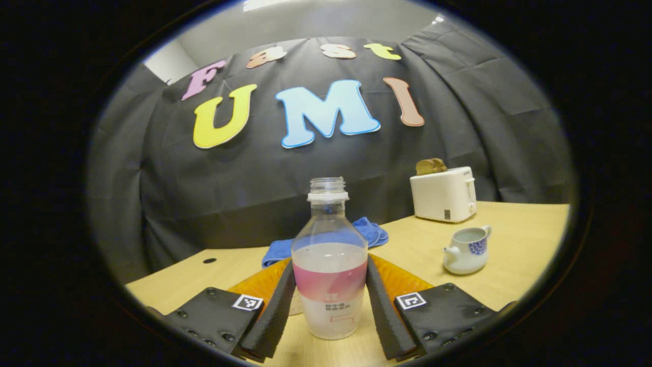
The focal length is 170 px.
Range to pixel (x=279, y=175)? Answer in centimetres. 53.3 centimetres
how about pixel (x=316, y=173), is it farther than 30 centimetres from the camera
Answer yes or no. yes
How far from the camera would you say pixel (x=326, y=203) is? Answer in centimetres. 11.7 centimetres
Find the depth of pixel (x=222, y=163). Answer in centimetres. 51.5 centimetres
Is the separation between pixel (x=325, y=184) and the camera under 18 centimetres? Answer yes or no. yes
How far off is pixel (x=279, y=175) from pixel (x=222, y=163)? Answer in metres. 0.236 metres
